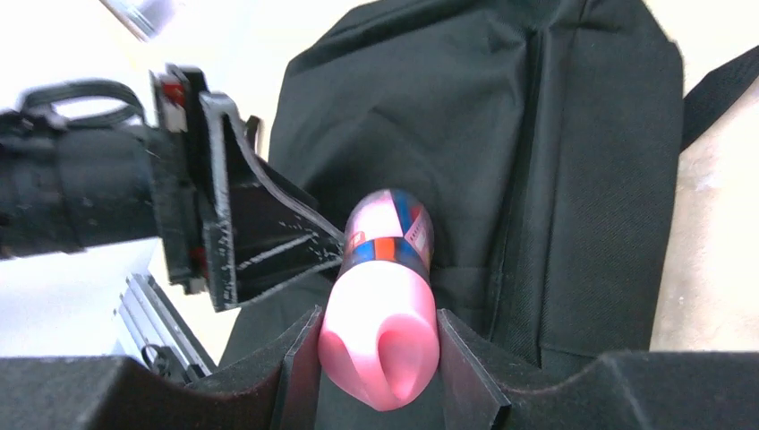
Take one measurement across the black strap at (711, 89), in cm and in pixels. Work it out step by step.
True span ~ 2.3 cm
Edges: (702, 80), (729, 107)
Span in pixels = sqrt((729 - 702)**2 + (107 - 80)**2) = 38 px
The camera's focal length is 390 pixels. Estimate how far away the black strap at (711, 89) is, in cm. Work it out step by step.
Distance = focal length * true span / span in pixels = 390 * 2.3 / 38 = 23.6 cm
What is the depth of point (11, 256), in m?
0.161
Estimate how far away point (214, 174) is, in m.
0.163
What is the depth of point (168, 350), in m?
0.531
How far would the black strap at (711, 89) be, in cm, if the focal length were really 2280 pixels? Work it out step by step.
Distance = focal length * true span / span in pixels = 2280 * 2.3 / 38 = 138.0 cm
